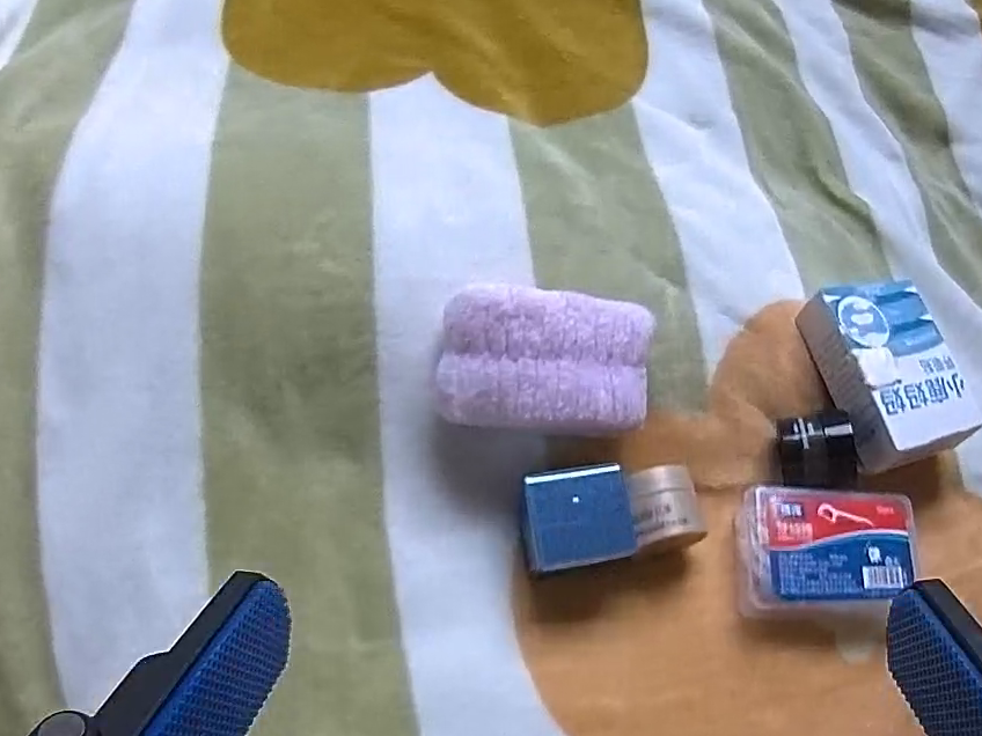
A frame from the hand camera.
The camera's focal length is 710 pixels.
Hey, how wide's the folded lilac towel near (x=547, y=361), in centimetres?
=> about 5.5 centimeters
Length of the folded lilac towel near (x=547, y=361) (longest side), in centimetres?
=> about 8.2 centimeters
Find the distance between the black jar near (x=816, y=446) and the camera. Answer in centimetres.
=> about 30.3 centimeters
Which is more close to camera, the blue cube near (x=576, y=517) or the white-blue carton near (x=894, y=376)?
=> the blue cube
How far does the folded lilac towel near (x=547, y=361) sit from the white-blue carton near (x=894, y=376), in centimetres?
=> about 16.4 centimeters
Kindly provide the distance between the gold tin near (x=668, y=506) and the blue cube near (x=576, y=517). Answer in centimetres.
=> about 3.9 centimeters
